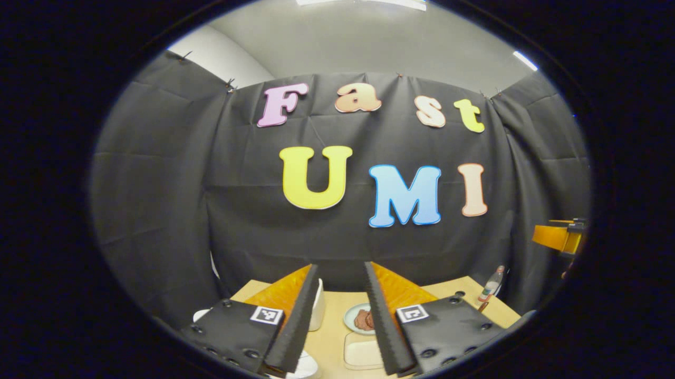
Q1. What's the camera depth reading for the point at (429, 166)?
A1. approximately 76.4 cm

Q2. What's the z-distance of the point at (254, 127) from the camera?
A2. approximately 85.4 cm

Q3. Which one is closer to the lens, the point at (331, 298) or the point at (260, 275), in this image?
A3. the point at (331, 298)

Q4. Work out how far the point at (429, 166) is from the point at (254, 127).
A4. approximately 102.1 cm

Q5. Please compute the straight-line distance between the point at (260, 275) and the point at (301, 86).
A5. approximately 131.1 cm

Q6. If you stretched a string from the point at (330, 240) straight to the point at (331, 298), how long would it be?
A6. approximately 33.9 cm

